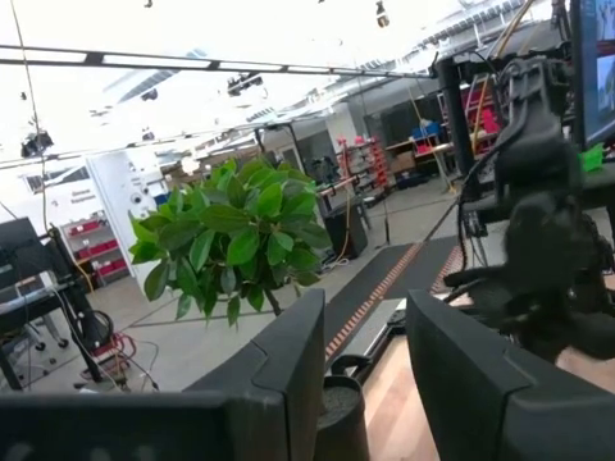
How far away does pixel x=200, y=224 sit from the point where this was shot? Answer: I'd say 421 millimetres.
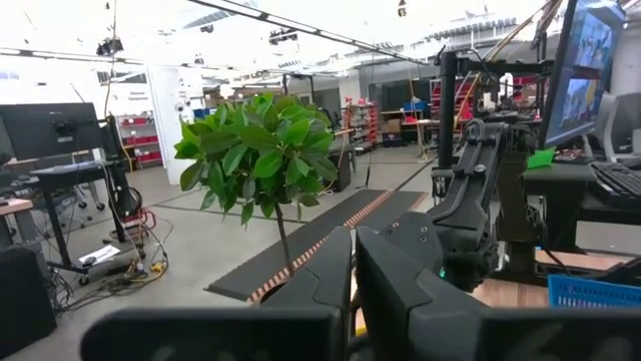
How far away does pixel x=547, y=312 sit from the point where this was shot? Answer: I'd say 35 millimetres.
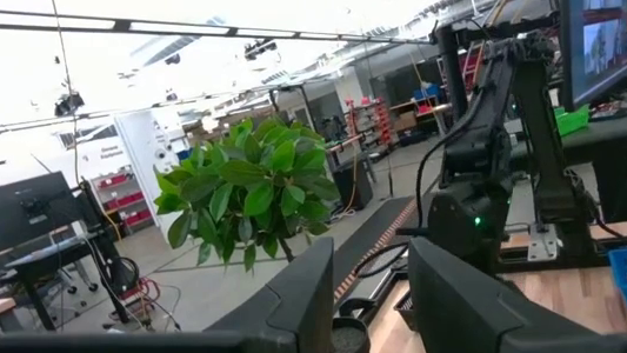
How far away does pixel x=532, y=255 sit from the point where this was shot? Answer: I'd say 770 millimetres.
